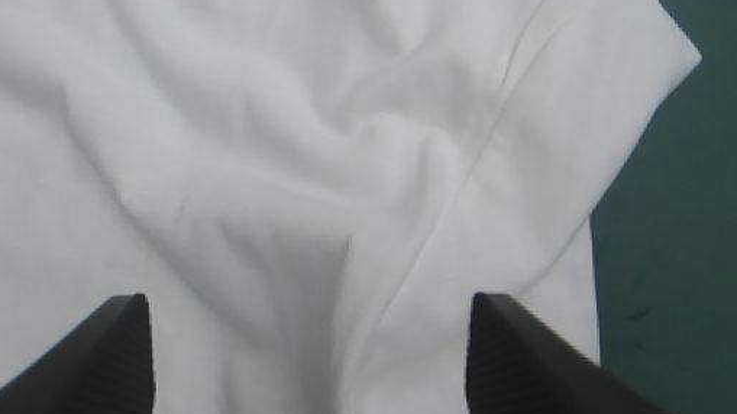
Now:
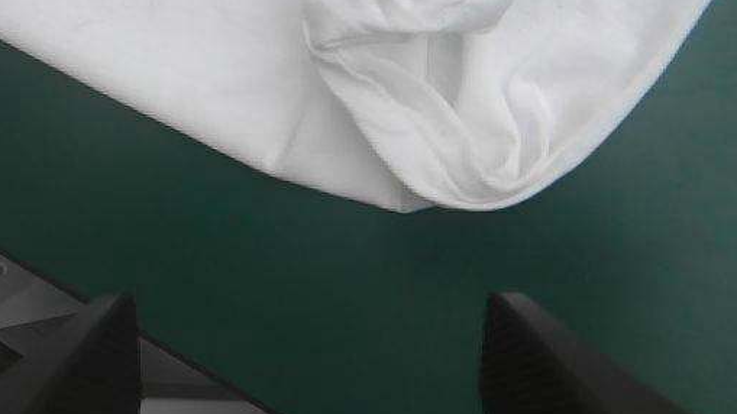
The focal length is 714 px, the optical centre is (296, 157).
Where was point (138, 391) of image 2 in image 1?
on the gripper
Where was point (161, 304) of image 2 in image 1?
out of view
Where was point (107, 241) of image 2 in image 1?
out of view
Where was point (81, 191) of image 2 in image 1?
out of view
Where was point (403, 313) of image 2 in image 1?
out of view
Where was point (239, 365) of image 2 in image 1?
out of view
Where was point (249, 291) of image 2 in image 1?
out of view
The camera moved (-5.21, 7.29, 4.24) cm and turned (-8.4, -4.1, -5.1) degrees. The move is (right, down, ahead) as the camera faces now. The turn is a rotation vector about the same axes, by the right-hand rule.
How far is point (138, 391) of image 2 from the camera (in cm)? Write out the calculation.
Match in image 1: it moves with the camera, so can't triangulate
Estimated depth ≈ 12.3 cm
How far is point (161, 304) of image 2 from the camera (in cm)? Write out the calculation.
Match in image 1: out of view, so can't triangulate
Estimated depth ≈ 27.7 cm
